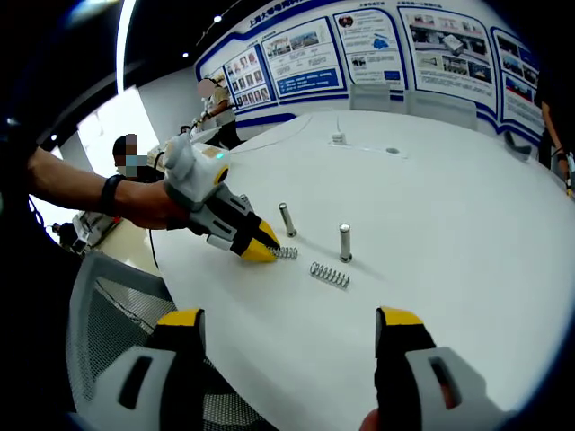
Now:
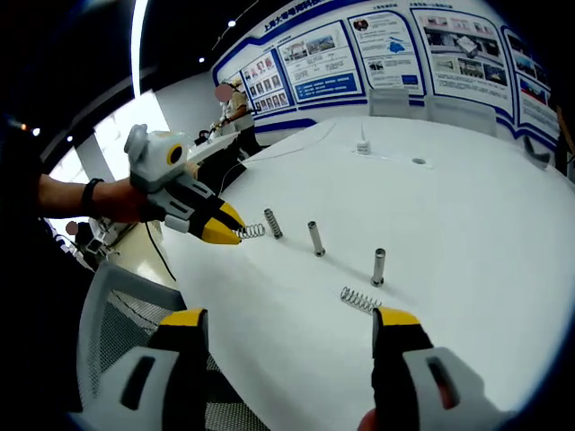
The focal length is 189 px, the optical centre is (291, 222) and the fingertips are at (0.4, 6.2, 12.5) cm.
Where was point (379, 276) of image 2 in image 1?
[347, 252]
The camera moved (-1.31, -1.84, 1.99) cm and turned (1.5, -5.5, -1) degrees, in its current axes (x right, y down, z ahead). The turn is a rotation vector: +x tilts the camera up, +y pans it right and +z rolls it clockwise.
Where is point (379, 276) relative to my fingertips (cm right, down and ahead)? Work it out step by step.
Match in image 1: (347, 252)
Lens distortion: too large to triangulate
Depth by eye ≈ 19.8 cm
Right of the camera ≈ 10.3 cm
Down from the camera ≈ 6.3 cm
Offset = (right, down, depth) - fingertips = (10.3, 6.3, 19.8) - (0.4, 6.2, 12.5) = (9.9, 0.1, 7.3) cm
Between the fingers? no
